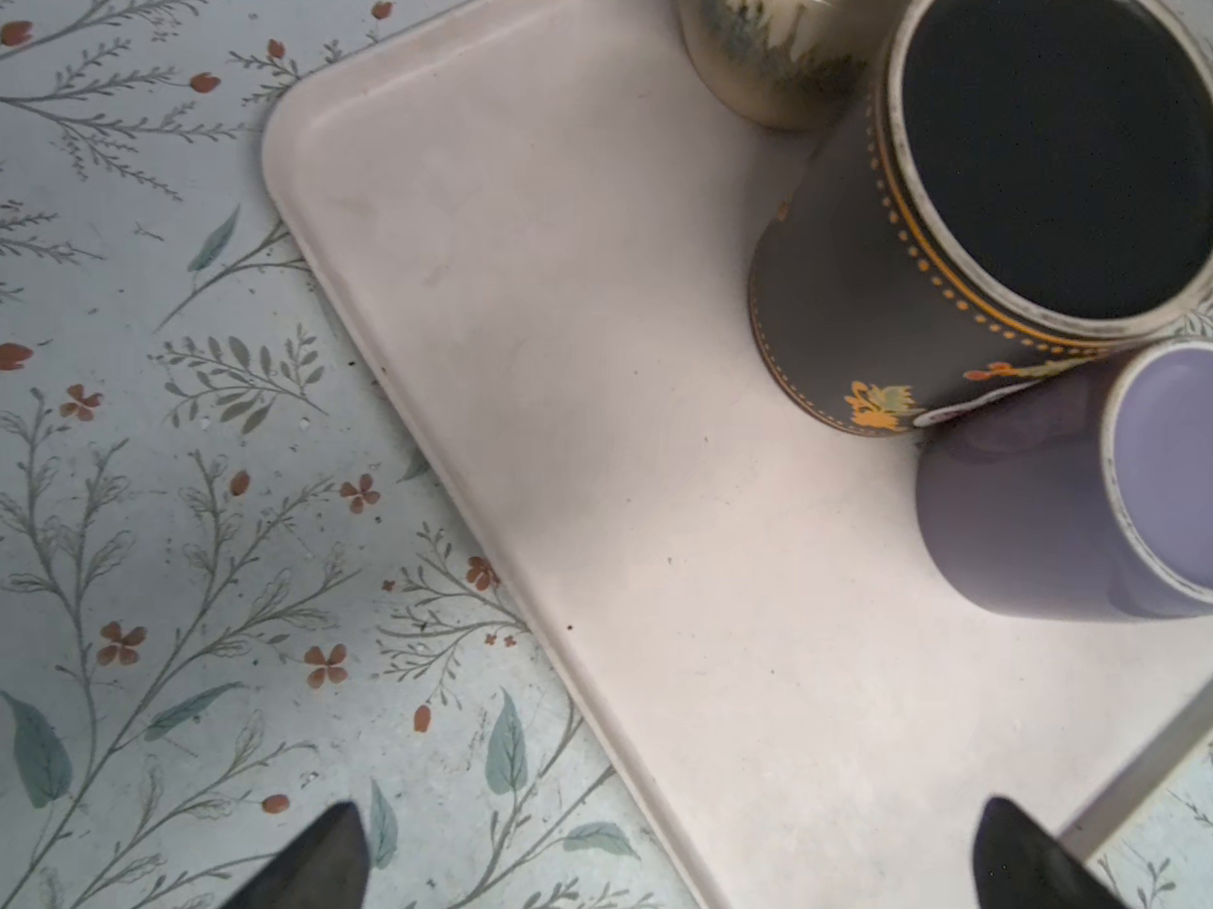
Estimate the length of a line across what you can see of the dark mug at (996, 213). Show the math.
Physical size ≈ 9.3 cm
Opposite edges: (847, 118), (1170, 324)
Size in pixels = sqrt((1170 - 847)^2 + (324 - 118)^2) = 383 px
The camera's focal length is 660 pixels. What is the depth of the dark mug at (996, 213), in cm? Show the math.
Depth = focal length * physical size / size in pixels = 660 * 9.3 / 383 = 16.0 cm
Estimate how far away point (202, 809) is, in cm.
20.8
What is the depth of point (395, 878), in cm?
21.5
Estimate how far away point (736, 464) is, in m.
0.25
